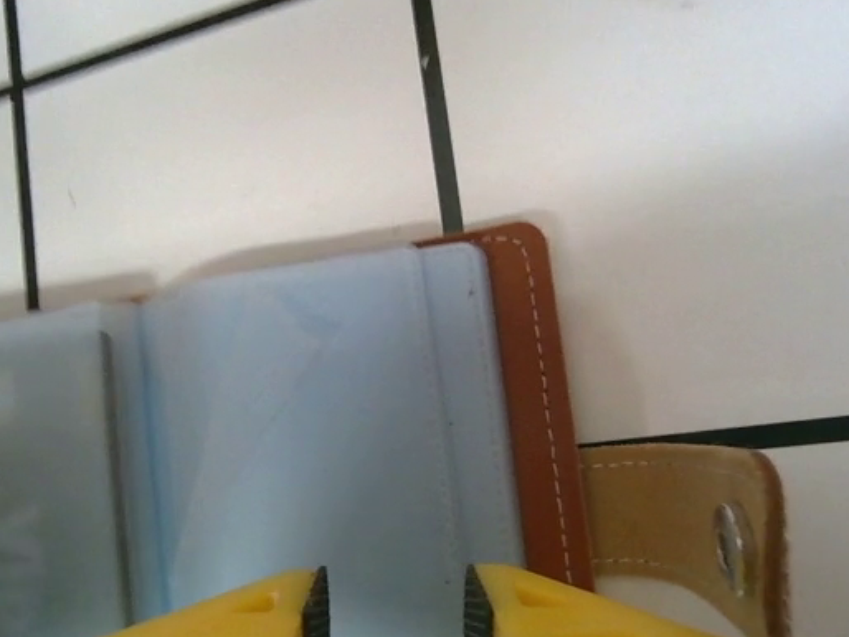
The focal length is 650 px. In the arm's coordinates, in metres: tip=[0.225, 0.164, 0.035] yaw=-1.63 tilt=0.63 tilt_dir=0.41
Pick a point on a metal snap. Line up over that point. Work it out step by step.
Metal snap: at (732, 550)
Spot straight below the gripper: (431, 572)
Offset right in the picture ≈ 0.048 m
Offset up in the picture ≈ 0.005 m
Picture right, in the arm's axes = (cos(yaw), sin(yaw)) = (cos(-1.63), sin(-1.63)) = (-0.059, -0.998)
Picture up, in the arm's axes = (-sin(yaw), cos(yaw)) = (0.998, -0.059)
Move = offset right · picture right + offset up · picture up = 0.048 · (-0.059, -0.998) + 0.005 · (0.998, -0.059) = (0.002, -0.048) m
Goal = tip + move = (0.225, 0.164) + (0.002, -0.048) = (0.227, 0.116) m
Length of the move = √(0.002² + (-0.048)²) = 0.048 m
Lined up to begin with (within 0.02 m)? 0.048 ≥ 0.02, so no
